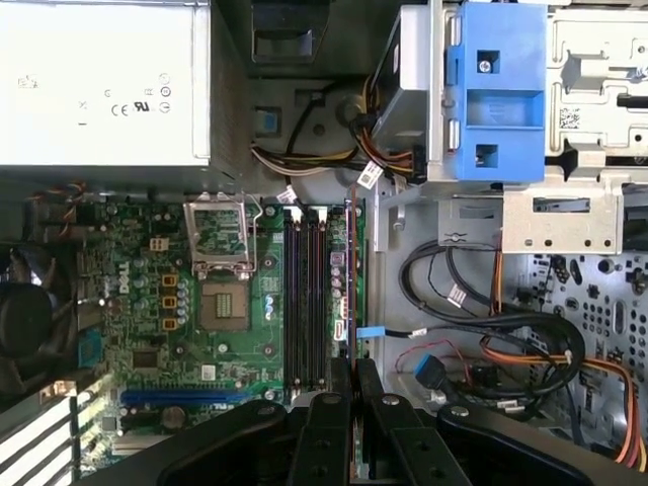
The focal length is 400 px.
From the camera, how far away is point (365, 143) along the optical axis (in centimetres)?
30.0

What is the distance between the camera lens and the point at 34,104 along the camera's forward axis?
0.189m

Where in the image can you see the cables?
(486, 339)

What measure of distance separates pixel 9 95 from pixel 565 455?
0.255m

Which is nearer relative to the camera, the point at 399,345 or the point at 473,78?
the point at 473,78

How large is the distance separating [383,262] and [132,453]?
0.265m

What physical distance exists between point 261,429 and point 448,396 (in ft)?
0.747

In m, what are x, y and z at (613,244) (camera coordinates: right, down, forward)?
(0.143, -0.001, 0.197)

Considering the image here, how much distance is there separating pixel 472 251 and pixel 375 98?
15.7 centimetres

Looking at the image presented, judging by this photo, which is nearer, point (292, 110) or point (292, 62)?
point (292, 62)

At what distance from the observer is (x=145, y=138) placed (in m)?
0.191

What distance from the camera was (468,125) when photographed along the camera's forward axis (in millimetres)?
183

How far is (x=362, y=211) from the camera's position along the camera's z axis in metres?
0.339

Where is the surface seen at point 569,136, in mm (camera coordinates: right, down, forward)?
(120, -55, 195)

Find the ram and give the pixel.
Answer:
(351, 274)

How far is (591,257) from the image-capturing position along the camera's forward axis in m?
0.277

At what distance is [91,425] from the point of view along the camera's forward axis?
340 mm

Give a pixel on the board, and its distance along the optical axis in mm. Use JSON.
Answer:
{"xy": [244, 349], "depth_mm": 340}

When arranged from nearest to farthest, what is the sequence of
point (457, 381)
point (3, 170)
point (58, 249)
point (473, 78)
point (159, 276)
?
point (473, 78)
point (3, 170)
point (58, 249)
point (457, 381)
point (159, 276)

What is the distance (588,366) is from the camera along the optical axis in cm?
26.5
